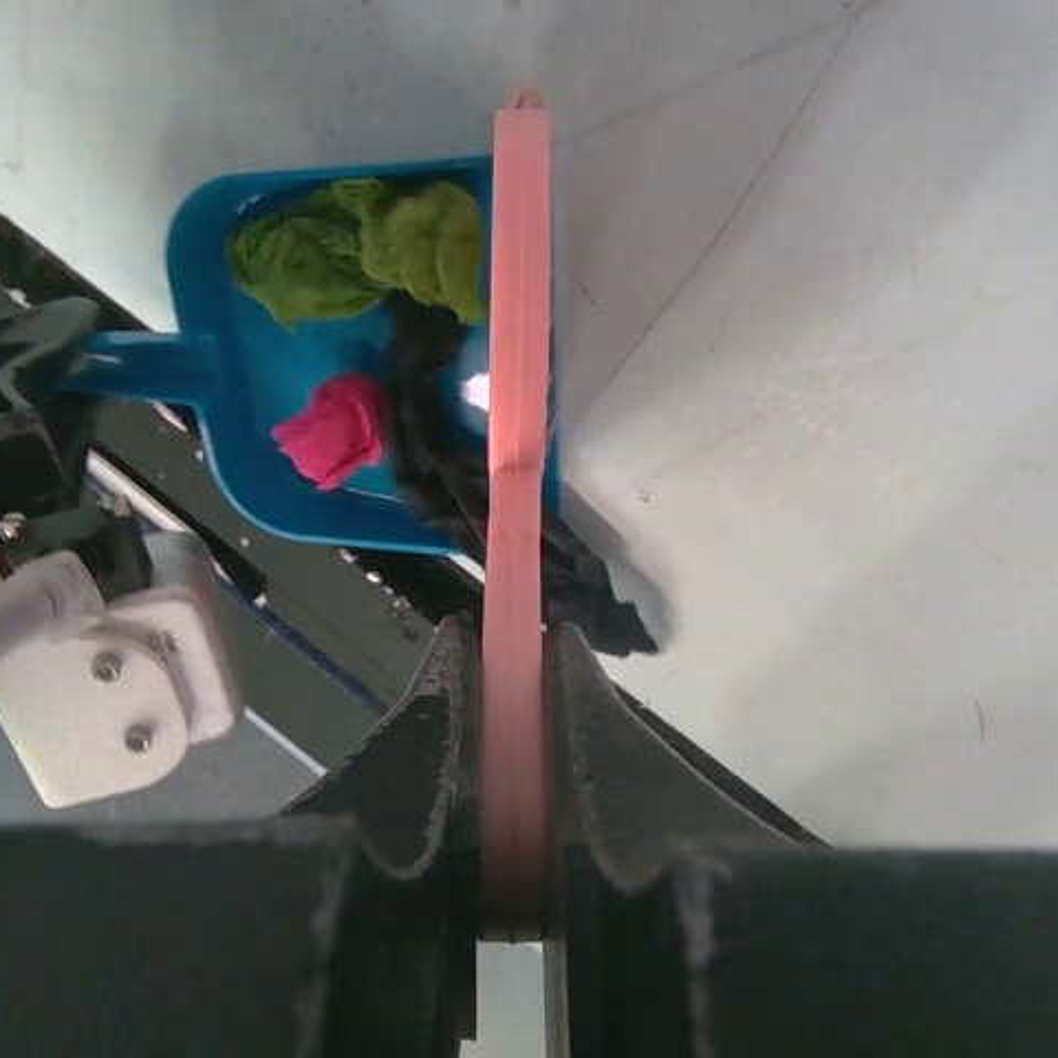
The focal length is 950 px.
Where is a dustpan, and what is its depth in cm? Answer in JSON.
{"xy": [236, 369], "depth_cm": 30.7}
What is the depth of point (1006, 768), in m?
0.28
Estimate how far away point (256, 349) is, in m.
0.31
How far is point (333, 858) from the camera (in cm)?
3.4
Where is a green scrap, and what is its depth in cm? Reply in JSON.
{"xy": [366, 241], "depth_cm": 25.7}
